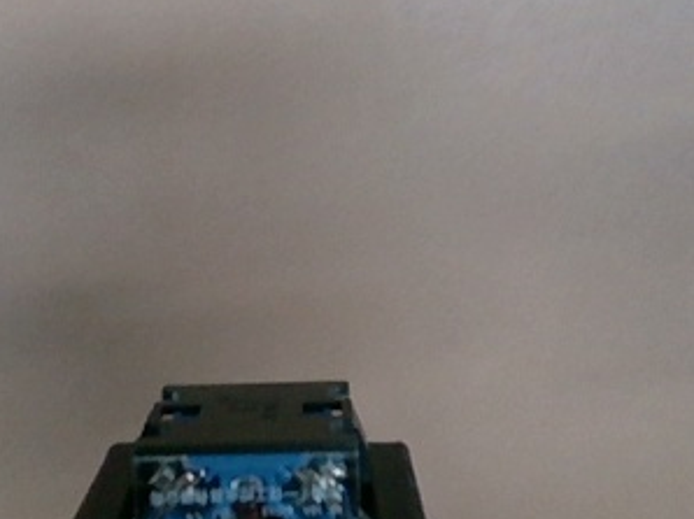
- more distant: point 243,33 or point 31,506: point 31,506
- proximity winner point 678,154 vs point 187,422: point 187,422
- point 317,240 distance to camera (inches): 11.8
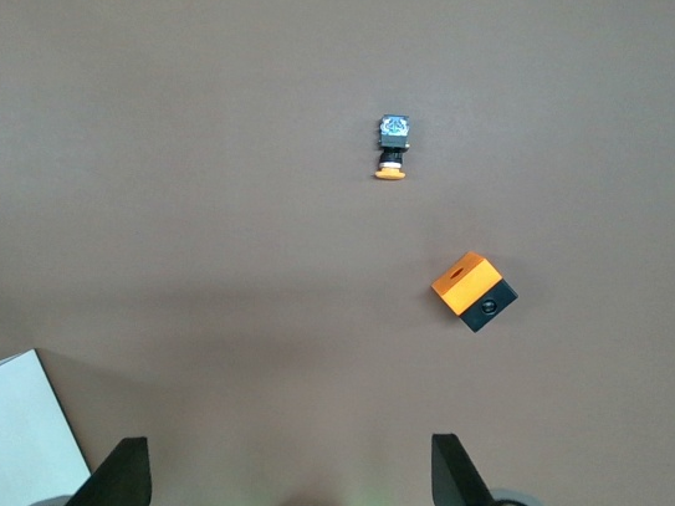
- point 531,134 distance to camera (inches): 25.3
